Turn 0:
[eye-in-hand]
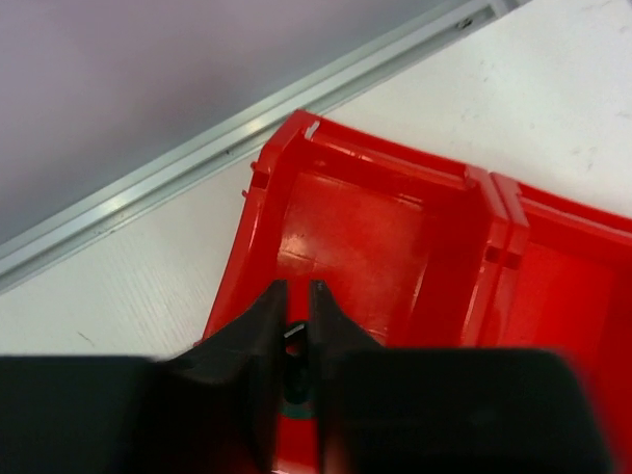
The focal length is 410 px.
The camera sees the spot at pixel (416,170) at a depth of 8.7 inches.
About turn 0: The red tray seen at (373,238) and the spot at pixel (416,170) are 2.0 inches apart.
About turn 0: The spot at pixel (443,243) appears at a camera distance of 9.2 inches.
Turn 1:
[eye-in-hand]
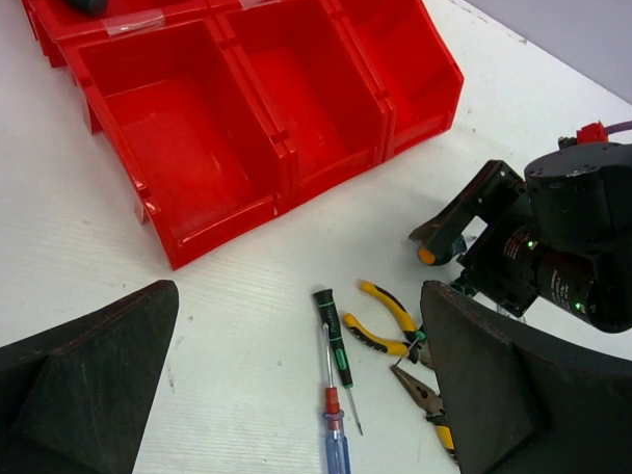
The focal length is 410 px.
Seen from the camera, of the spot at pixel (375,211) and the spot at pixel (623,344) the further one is the spot at pixel (623,344).
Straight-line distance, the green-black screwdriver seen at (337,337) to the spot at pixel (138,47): 11.9 inches.
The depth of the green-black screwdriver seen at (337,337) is 15.4 inches.
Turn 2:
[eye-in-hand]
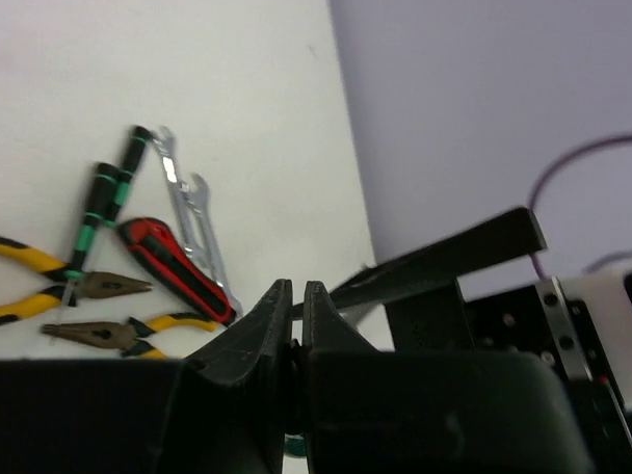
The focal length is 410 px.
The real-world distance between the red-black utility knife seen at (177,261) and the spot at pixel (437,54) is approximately 24.3 inches.
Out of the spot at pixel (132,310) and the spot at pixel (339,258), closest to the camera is the spot at pixel (132,310).
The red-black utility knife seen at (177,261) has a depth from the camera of 14.5 inches.
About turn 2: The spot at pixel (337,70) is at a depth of 30.0 inches.
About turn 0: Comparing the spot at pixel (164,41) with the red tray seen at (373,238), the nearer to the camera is the spot at pixel (164,41).
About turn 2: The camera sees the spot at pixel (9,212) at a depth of 10.8 inches.
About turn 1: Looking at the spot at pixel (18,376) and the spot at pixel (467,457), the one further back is the spot at pixel (467,457).
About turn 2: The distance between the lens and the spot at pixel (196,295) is 15.4 inches.
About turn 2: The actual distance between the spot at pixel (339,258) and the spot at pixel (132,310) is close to 15.7 inches.
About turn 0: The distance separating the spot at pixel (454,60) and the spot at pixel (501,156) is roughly 2.8 inches.
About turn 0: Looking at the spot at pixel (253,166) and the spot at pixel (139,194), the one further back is the spot at pixel (139,194).
